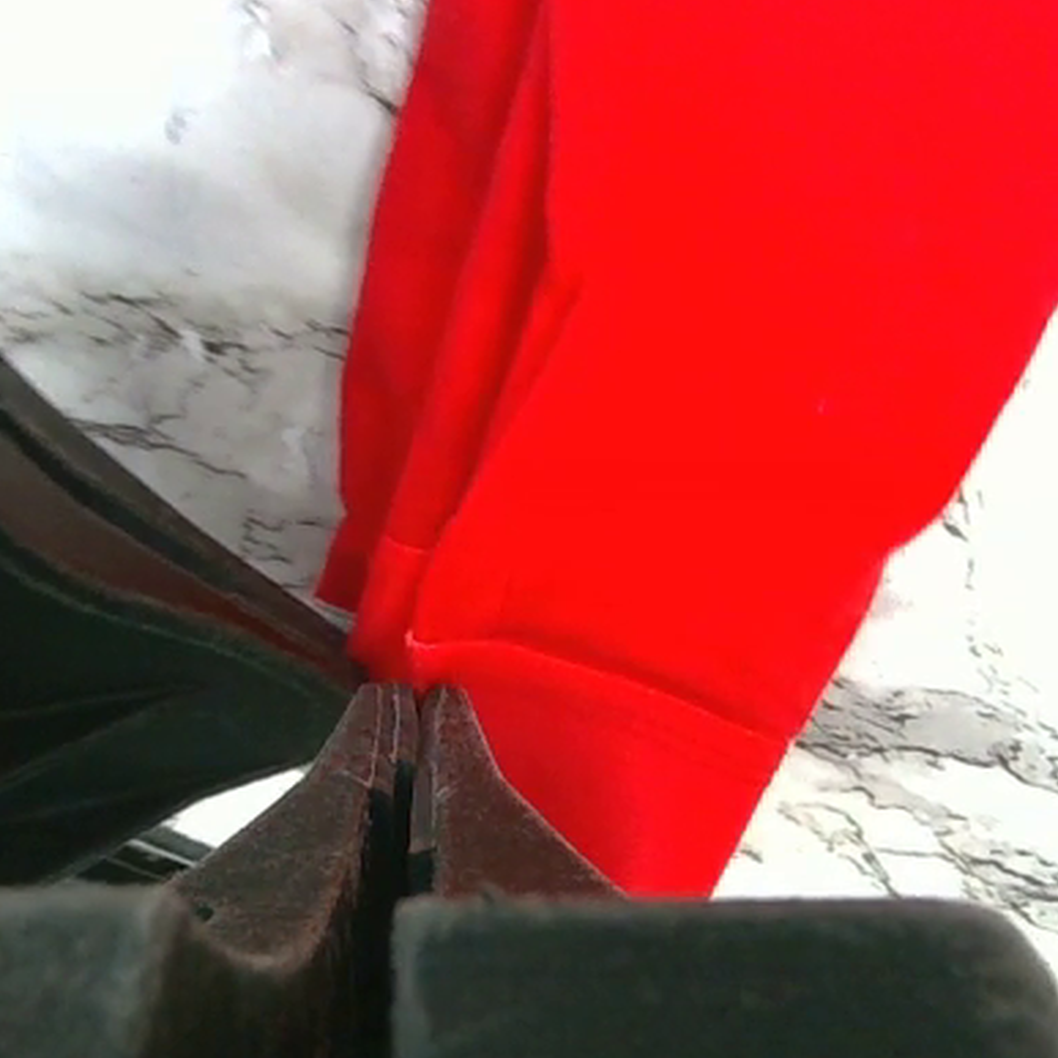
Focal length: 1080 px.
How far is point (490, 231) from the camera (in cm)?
15.8
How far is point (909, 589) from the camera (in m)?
0.185
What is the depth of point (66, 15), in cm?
17.0
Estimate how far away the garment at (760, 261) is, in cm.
16.7
